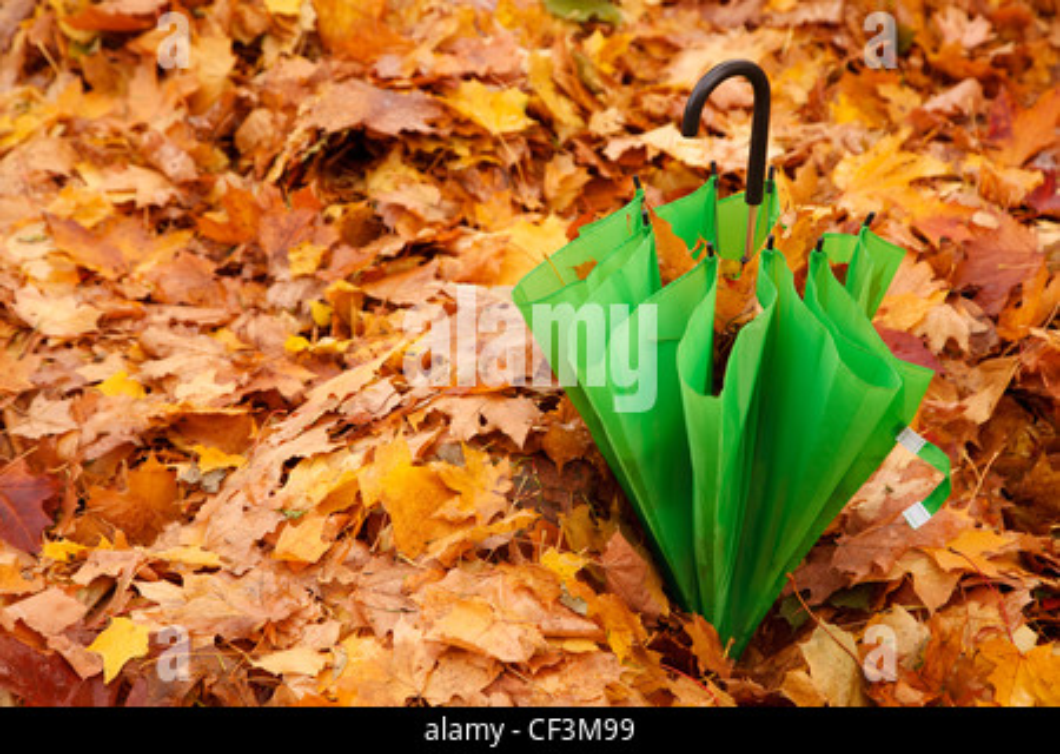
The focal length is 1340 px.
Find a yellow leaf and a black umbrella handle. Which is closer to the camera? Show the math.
Yellow leaf: at (886, 177), depth: about 235.7 cm
Black umbrella handle: at (757, 121), depth: about 160.3 cm
Depths: 160.3 < 235.7
Closer: black umbrella handle
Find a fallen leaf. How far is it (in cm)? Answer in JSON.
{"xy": [121, 644], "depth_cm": 168.9}
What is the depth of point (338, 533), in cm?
182.2
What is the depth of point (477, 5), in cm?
273.0
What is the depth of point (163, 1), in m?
2.715
